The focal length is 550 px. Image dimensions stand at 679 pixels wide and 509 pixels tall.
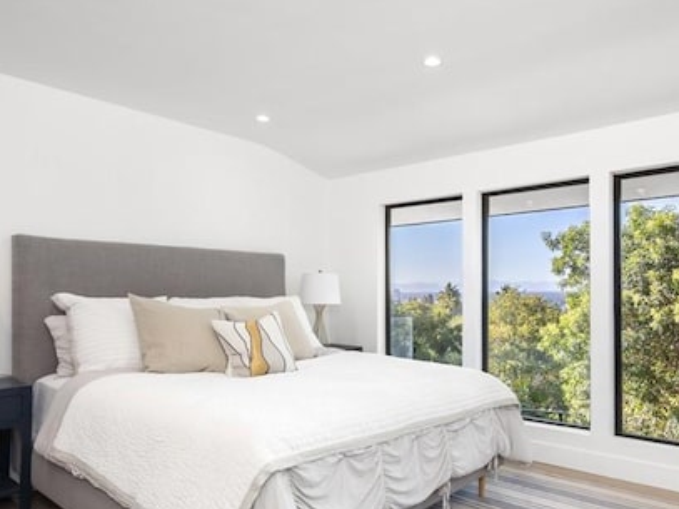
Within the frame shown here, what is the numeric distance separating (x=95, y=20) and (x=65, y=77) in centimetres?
85

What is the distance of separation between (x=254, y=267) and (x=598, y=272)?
2590 millimetres

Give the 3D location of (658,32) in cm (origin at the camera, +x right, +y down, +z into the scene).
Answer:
(149, -104, 248)

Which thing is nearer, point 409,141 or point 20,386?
point 20,386

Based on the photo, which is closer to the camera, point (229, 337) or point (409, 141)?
point (229, 337)

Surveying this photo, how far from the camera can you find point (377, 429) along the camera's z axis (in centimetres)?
228

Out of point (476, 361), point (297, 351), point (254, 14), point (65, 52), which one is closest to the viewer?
point (254, 14)

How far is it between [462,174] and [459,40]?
1771 mm

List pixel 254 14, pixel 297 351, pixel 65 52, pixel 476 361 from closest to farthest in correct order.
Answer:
pixel 254 14
pixel 65 52
pixel 297 351
pixel 476 361

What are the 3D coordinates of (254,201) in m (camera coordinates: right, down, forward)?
(-0.70, -0.45, 4.75)

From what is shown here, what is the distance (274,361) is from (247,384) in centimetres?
45

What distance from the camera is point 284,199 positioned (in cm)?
499

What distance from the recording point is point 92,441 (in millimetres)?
2539

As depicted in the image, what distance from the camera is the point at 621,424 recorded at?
3.53 meters

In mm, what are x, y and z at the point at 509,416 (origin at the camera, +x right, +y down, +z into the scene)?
(980, 929, 3100)

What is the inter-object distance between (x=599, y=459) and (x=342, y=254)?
278 centimetres

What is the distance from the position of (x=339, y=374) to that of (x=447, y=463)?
73cm

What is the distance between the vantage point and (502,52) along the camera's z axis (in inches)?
110

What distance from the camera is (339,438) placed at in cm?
212

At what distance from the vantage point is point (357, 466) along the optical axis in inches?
85.9

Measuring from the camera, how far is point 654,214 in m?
3.50

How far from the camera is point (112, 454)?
2390 millimetres

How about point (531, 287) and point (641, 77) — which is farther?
point (531, 287)
